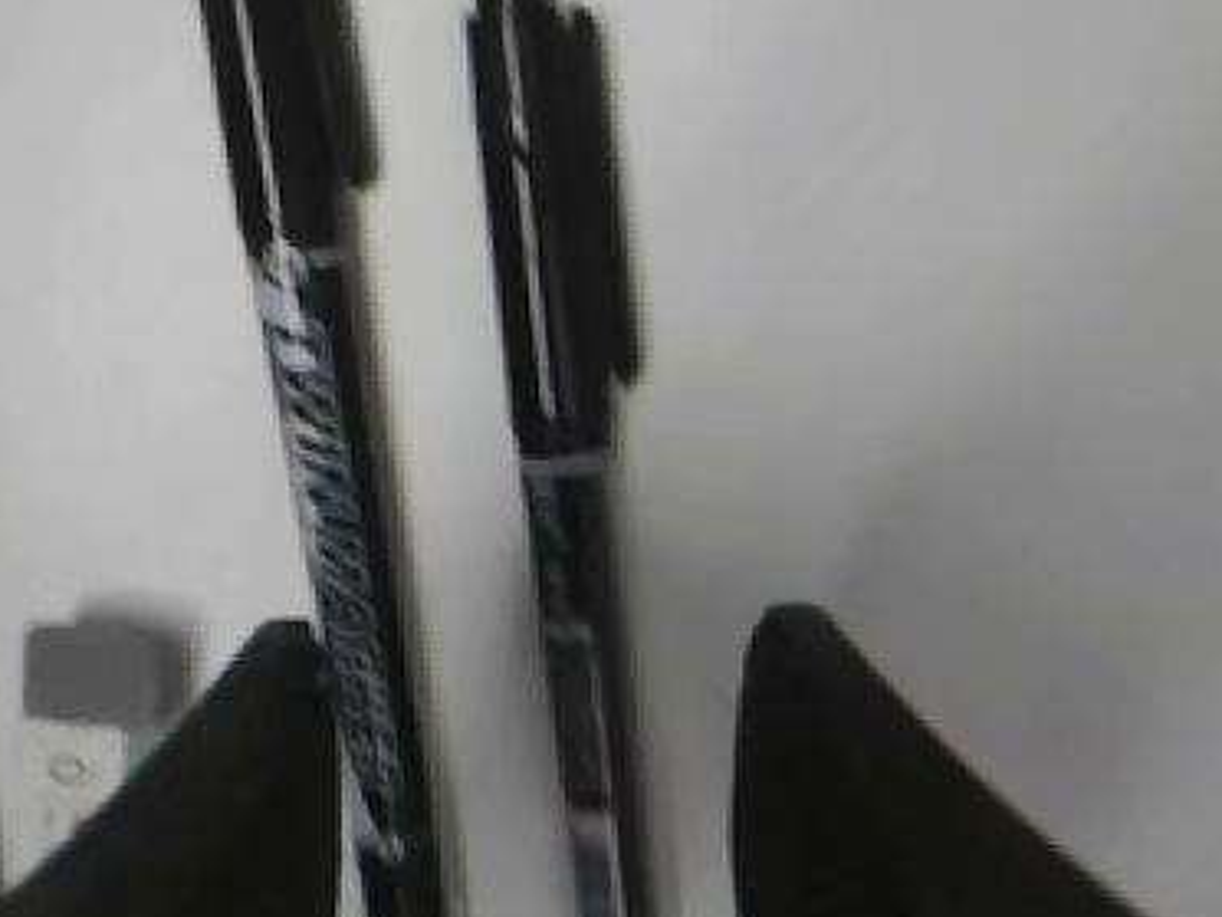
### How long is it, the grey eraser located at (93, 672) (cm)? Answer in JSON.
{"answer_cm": 1.5}

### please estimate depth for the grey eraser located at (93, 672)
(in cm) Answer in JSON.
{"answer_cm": 16.6}

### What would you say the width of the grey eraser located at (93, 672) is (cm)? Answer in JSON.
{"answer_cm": 1.0}

